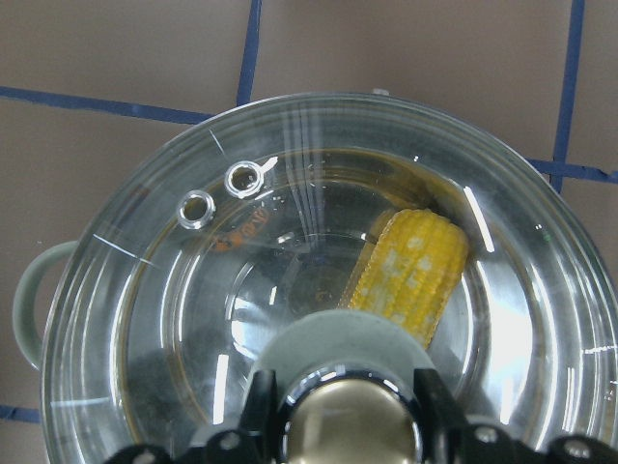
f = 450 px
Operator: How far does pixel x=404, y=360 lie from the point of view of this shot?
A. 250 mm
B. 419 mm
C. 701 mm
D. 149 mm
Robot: D
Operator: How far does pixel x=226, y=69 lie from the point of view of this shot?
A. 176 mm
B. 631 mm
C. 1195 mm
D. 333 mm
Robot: D
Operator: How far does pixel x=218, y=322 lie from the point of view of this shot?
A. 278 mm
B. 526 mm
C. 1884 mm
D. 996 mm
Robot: A
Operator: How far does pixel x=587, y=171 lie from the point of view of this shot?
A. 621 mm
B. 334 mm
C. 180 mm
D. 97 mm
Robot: B
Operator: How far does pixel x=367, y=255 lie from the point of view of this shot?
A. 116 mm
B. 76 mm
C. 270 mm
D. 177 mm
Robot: C
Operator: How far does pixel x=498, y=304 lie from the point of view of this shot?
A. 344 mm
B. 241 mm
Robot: B
